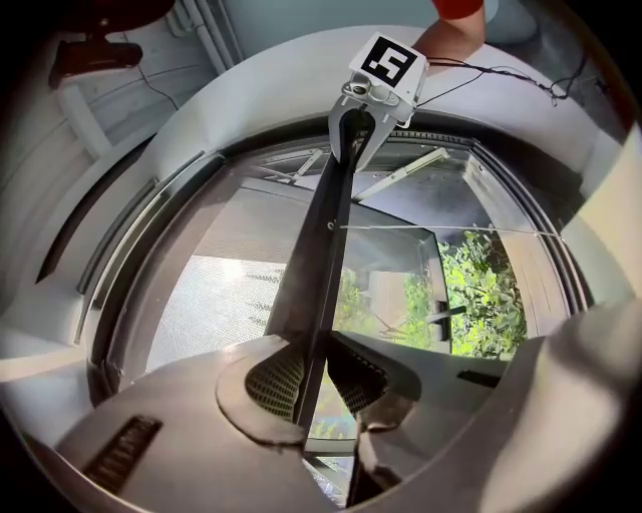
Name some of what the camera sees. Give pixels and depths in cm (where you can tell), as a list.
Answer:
- bar (326, 230): 13.6 cm
- grey mesh (211, 301)

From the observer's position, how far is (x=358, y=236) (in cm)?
48.0

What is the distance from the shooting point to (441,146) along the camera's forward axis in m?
0.267

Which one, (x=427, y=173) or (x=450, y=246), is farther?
(x=450, y=246)

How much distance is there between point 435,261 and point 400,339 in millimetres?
308

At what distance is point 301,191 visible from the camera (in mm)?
482

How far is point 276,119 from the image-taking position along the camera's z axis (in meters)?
0.345

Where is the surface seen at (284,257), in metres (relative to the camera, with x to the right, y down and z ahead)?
(-0.095, 0.000, 0.399)

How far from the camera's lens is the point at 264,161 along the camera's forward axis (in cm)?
42.1

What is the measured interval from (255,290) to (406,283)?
0.442 metres

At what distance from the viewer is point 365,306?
1.229 ft

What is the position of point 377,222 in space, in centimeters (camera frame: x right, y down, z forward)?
(20.5, -12.2, 51.1)

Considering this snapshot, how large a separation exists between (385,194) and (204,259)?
1.987 ft

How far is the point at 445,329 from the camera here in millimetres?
334

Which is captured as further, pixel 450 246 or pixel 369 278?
pixel 450 246

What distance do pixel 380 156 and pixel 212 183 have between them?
0.509 m

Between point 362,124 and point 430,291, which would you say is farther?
point 430,291

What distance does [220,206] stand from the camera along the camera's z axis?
0.425 m
